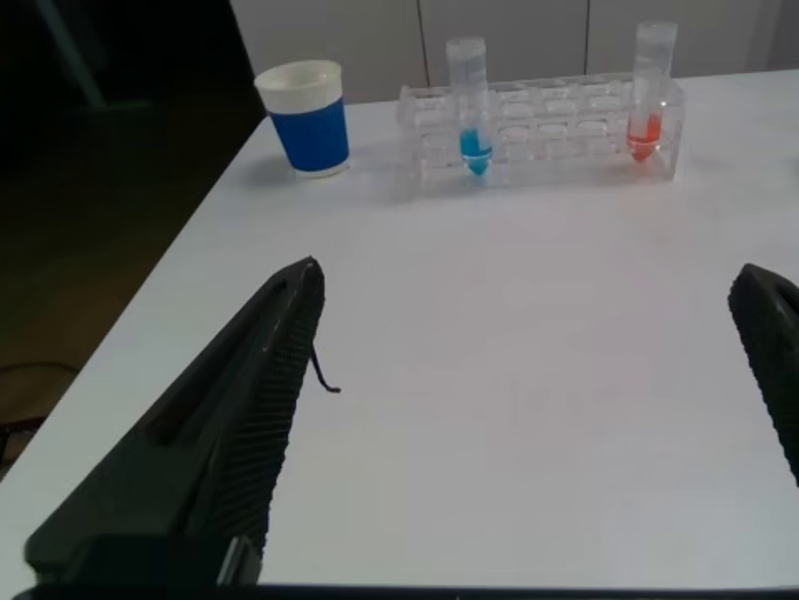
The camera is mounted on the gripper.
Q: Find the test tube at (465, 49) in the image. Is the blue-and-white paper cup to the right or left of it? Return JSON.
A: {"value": "left"}
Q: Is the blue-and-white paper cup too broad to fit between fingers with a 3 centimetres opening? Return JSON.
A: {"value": true}
